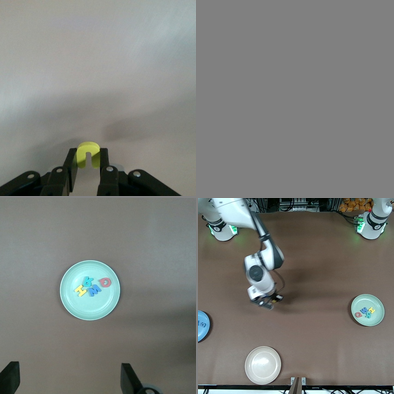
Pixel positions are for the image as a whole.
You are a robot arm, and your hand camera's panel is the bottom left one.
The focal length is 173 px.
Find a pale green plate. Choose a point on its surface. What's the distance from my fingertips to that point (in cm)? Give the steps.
Where the fingertips would meet: pixel (70, 371), depth ≈ 16.4 cm
Pale green plate: pixel (71, 302), depth ≈ 59.6 cm
Forward = object depth - fingertip depth = 59.6 - 16.4 = 43.2 cm
Right of the fingertips ≈ -2.4 cm
Down from the fingertips ≈ -7.6 cm
Straight-line distance = sqrt(forward^2 + right^2 + down^2) = sqrt(43.2^2 + (-2.4)^2 + (-7.6)^2) = 43.9 cm
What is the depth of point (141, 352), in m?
0.636
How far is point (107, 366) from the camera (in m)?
0.647
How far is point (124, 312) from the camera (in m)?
0.608
